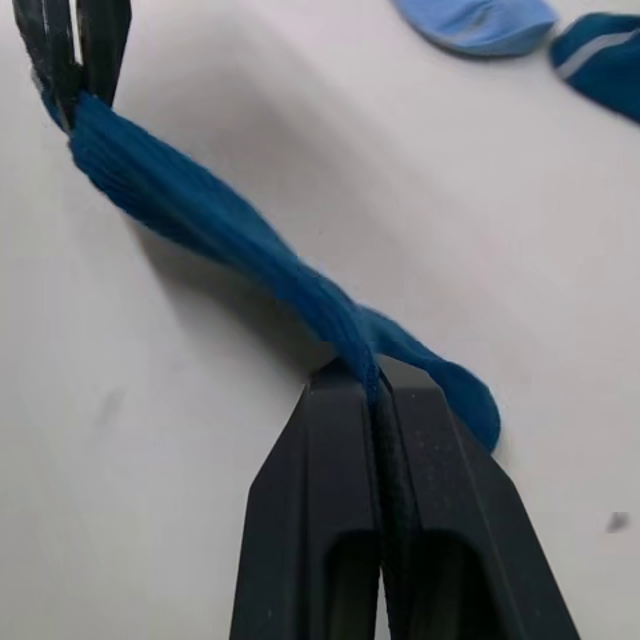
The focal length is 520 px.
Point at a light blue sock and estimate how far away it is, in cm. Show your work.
Pixel: (474, 27)
Edges: (415, 28), (550, 28)
Size in pixels = 550 - 415 = 135 px
Real size ~ 7.2 cm
Distance from the camera = focal length * real size / size in pixels = 520 * 7.2 / 135 = 27.7 cm
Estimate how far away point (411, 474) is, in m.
0.063
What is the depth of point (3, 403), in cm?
16.0
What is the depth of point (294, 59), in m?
0.274
